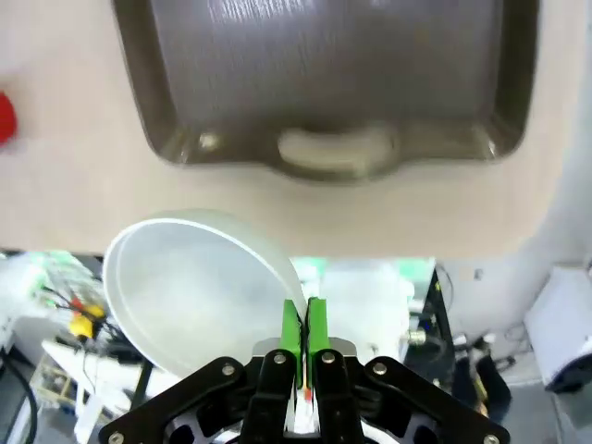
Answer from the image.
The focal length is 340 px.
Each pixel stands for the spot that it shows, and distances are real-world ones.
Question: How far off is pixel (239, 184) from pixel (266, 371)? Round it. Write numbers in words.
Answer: twenty-two centimetres

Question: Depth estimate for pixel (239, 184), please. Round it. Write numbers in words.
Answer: twenty-nine centimetres

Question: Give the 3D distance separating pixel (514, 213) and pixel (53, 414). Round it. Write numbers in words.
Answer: three hundred sixty-one centimetres

